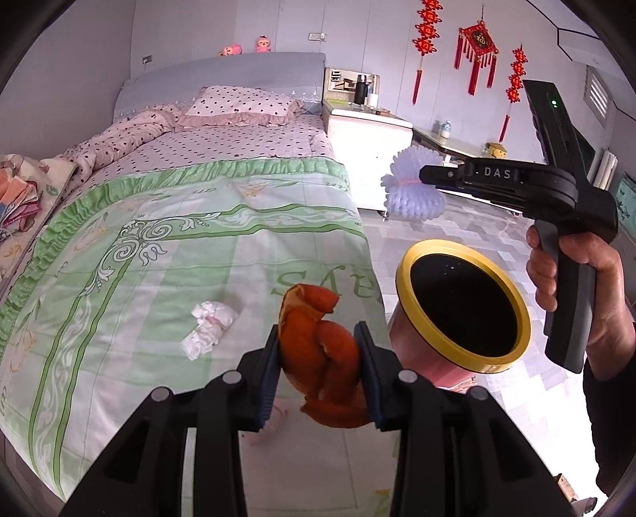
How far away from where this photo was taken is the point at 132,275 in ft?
1.150

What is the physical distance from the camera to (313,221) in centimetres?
47.4

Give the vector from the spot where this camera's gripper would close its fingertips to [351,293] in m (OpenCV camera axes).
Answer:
(0.049, -0.002, 0.223)

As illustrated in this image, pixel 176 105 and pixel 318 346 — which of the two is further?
pixel 176 105

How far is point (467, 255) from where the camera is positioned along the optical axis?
431mm

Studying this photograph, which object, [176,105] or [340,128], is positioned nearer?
[340,128]

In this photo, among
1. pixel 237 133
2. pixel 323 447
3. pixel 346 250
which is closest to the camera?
pixel 323 447

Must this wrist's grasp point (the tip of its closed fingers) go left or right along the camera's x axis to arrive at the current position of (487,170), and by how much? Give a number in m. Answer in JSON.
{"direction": "right", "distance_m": 0.117}

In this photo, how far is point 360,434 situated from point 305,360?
0.601 ft

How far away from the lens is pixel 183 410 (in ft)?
0.200

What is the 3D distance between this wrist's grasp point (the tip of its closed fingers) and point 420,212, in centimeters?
15.6

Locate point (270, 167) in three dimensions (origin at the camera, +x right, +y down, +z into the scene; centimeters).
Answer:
(-14.5, -32.1, 69.8)

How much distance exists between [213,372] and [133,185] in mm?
775

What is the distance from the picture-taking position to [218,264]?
38.5 centimetres

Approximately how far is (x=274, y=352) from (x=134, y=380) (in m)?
0.271

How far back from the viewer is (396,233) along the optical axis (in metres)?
1.339

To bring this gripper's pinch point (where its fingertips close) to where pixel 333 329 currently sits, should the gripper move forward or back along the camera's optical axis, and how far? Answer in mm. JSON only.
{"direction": "back", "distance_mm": 30}

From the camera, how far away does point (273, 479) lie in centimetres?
17.0

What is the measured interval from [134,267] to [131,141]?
1254mm

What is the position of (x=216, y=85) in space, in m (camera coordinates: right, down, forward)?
(-0.809, -1.480, 1.401)

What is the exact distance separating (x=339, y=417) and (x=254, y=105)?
67.35 inches

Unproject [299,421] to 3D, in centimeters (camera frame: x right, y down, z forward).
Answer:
(-2.0, 15.6, 21.8)

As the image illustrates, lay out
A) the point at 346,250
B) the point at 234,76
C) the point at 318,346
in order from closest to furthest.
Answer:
the point at 318,346
the point at 346,250
the point at 234,76

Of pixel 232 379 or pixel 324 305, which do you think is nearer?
pixel 232 379

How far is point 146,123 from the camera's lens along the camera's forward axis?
44.13 inches

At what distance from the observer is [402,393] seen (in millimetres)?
68

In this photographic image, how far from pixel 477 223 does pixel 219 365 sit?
2.011 metres
